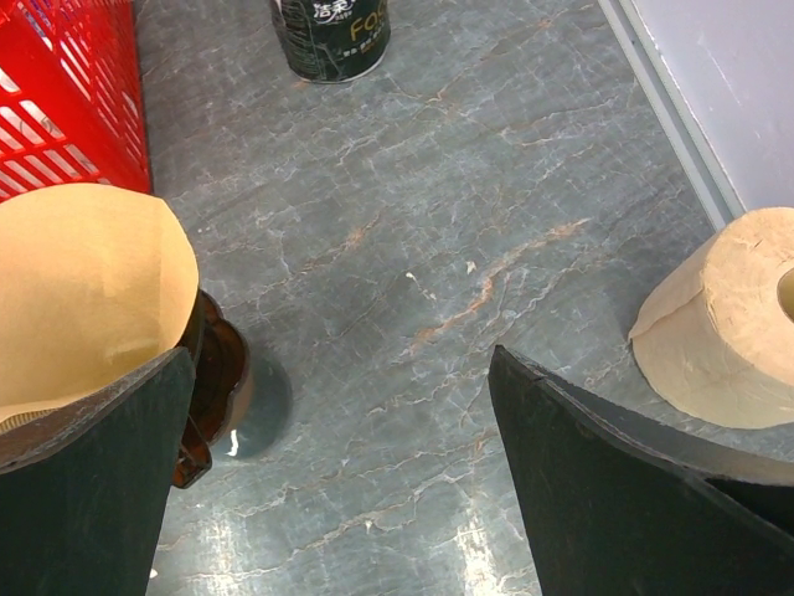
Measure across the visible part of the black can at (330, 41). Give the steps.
True span ≈ 9.5 cm
Edges: (281, 41), (387, 41)
Apparent span = 387 - 281 = 106 px
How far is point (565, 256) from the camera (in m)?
0.41
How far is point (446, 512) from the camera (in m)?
0.37
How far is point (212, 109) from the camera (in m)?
0.50
